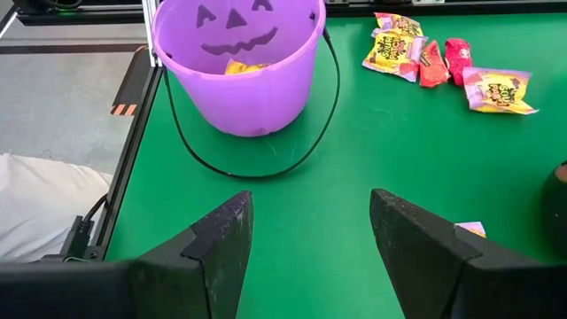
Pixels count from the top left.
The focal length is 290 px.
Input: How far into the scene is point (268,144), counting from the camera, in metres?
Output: 0.368 m
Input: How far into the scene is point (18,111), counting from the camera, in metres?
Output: 1.493 m
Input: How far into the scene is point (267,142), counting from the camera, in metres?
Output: 0.370 m
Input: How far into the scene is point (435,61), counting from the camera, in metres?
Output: 0.400 m
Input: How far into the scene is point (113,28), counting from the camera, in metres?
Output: 1.779 m
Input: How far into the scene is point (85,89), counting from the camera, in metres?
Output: 1.540 m
